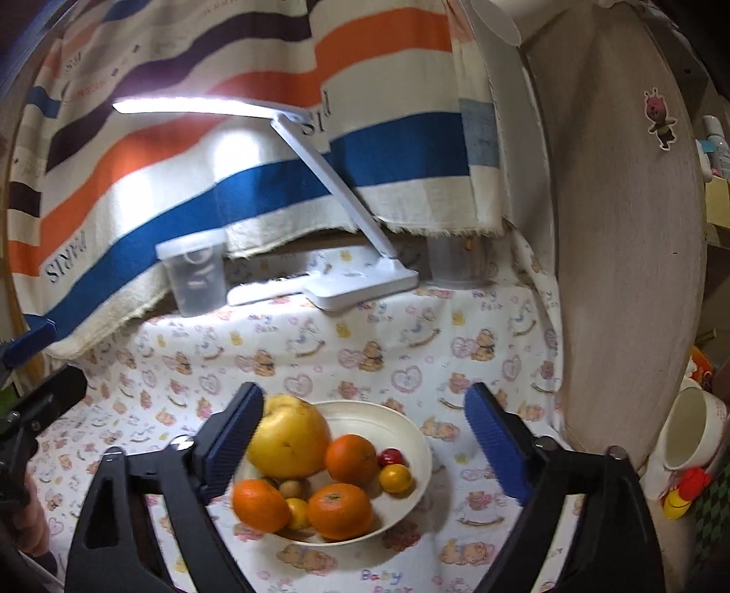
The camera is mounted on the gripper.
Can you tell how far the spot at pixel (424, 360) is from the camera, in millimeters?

315mm

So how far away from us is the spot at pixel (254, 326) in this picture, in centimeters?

31.1cm

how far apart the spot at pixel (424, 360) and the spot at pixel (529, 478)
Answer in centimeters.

26.0cm

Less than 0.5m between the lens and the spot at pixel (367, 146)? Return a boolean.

True

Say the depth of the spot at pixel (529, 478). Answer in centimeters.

5.6cm

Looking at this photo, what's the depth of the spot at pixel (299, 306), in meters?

0.319m

